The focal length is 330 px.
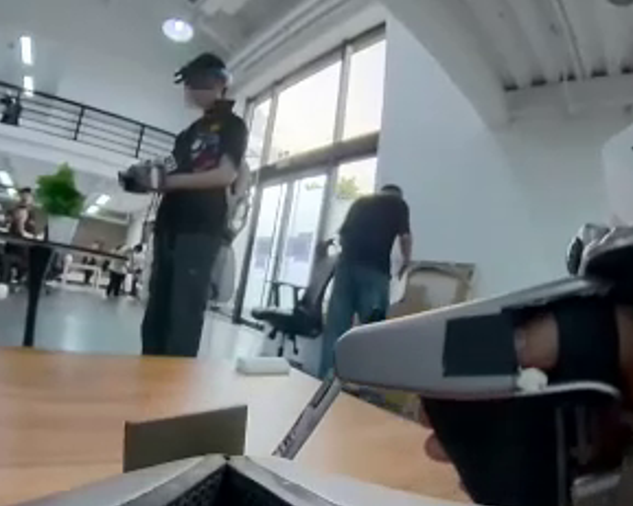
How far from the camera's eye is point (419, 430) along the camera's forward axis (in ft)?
2.15

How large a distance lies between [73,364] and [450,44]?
8.351 ft

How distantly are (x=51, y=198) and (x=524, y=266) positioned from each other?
9.547 ft

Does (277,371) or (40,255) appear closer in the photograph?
(277,371)

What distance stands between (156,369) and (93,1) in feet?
22.01

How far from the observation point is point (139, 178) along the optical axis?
4.217 feet

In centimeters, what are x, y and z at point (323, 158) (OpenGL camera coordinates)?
(11.0, 123.9, -443.5)

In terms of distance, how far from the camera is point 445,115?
10.149 ft

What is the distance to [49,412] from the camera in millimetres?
326

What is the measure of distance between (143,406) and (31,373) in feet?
0.75

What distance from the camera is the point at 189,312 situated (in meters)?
1.32

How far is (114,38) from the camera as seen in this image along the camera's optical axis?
473.9 cm

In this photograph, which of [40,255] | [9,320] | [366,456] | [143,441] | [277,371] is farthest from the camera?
[9,320]

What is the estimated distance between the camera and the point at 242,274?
5.31 metres

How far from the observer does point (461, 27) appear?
200.4 centimetres

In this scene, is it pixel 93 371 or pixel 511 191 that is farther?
pixel 511 191

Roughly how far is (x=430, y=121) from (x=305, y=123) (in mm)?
2288

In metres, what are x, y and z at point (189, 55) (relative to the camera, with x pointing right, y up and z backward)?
(-2.152, 3.789, -5.517)

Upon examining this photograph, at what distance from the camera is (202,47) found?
5.49m

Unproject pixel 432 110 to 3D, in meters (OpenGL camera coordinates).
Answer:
(1.145, 1.355, -3.193)

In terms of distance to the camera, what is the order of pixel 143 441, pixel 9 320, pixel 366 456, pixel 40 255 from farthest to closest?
pixel 9 320 > pixel 40 255 > pixel 366 456 > pixel 143 441

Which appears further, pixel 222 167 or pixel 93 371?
pixel 222 167

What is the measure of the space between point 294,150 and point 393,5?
3.43 metres
